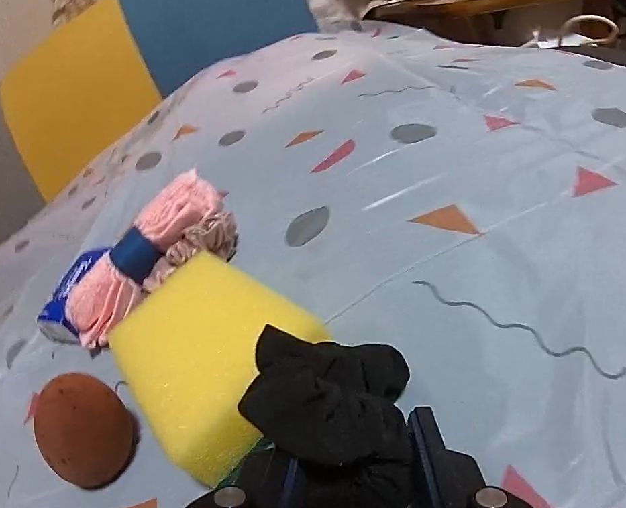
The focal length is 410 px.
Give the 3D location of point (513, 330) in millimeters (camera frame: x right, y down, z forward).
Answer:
(71, 26, 132)

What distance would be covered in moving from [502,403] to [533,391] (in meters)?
0.01

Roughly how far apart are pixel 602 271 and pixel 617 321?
1.03 inches

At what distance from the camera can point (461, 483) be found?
73mm

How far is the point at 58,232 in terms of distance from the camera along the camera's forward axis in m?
0.56

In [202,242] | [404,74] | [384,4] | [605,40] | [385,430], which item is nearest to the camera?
[385,430]

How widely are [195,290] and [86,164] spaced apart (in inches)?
34.09

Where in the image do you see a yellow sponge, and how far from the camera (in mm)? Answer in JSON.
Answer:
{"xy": [206, 360], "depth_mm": 142}

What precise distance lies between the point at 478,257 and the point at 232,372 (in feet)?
0.36

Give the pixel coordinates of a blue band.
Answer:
(146,263)

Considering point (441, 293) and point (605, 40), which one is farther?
point (605, 40)

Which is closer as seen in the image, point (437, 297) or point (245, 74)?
point (437, 297)

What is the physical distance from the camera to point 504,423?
0.354ft

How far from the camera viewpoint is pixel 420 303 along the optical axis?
15.9 centimetres

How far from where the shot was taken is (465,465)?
0.261 ft

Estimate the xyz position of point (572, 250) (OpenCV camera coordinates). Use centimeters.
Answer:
(10.8, -0.5, 14.9)

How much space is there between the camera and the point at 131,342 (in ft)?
0.56

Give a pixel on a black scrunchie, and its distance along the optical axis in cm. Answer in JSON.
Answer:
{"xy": [341, 413], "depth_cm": 9.4}

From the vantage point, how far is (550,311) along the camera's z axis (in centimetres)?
13.2

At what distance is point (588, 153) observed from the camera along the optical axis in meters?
0.20
